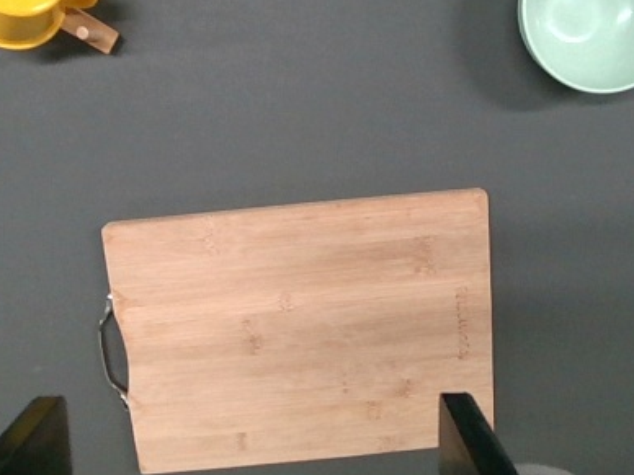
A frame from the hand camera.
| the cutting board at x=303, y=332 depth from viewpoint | 0.557 meters |
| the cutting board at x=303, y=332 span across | 0.323 meters |
